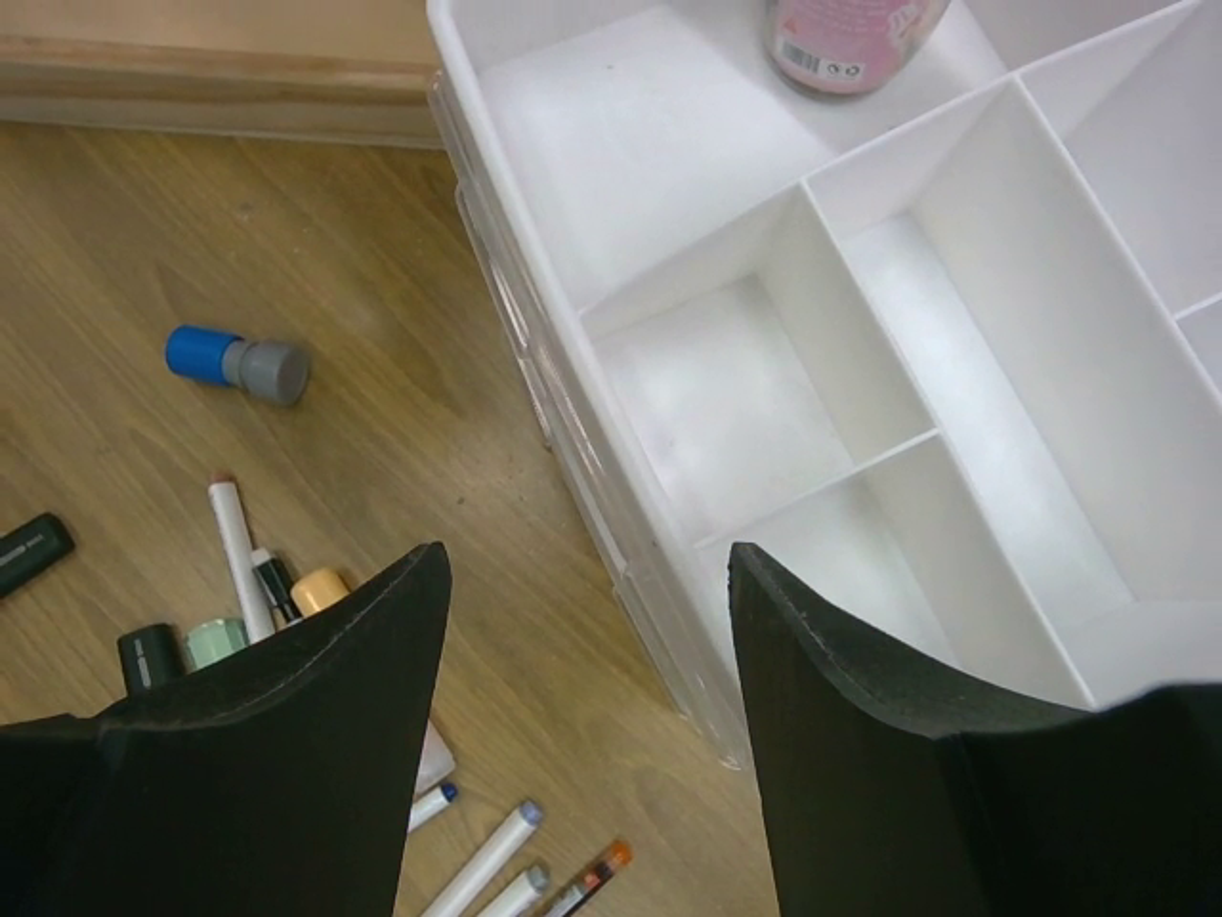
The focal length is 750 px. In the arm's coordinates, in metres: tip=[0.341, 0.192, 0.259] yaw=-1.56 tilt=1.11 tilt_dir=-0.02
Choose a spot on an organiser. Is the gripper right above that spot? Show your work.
Organiser: pixel (888, 335)
Going straight down, the gripper lands at: (583, 615)
Error right in the image ~ 0.065 m
Error up in the image ~ 0.046 m
Image right, in the arm's axes = (cos(yaw), sin(yaw)) = (cos(-1.56), sin(-1.56)) = (0.011, -1.000)
Image up, in the arm's axes = (-sin(yaw), cos(yaw)) = (1.000, 0.011)
Move = error right * image right + error up * image up = 0.065 * (0.011, -1.000) + 0.046 * (1.000, 0.011) = (0.047, -0.064) m
New position = tip + move = (0.341, 0.192) + (0.047, -0.064) = (0.388, 0.128) m
Length of the move = sqrt(0.047**2 + (-0.064)**2) = 0.079 m
Lined up (within 0.02 m)? 0.079 >= 0.02, so no
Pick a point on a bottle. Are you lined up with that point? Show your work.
Bottle: pixel (833, 46)
Going straight down, the gripper lands at: (583, 615)
Error right in the image ~ 0.066 m
Error up in the image ~ 0.137 m
Image right, in the arm's axes = (cos(yaw), sin(yaw)) = (cos(-1.56), sin(-1.56)) = (0.011, -1.000)
Image up, in the arm's axes = (-sin(yaw), cos(yaw)) = (1.000, 0.011)
Move = error right * image right + error up * image up = 0.066 * (0.011, -1.000) + 0.137 * (1.000, 0.011) = (0.138, -0.064) m
New position = tip + move = (0.341, 0.192) + (0.138, -0.064) = (0.479, 0.128) m
Length of the move = sqrt(0.138**2 + (-0.064)**2) = 0.152 m
Lined up (within 0.02 m)? 0.152 >= 0.02, so no
